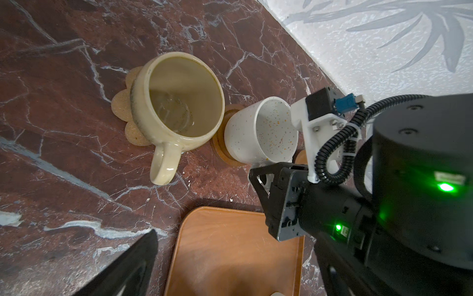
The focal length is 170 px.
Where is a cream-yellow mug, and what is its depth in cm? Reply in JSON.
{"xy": [176, 94], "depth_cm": 23.6}
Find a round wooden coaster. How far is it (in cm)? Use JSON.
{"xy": [224, 154], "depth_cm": 29.0}
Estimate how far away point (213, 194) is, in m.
0.28
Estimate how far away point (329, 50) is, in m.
0.51
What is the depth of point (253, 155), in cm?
23.5
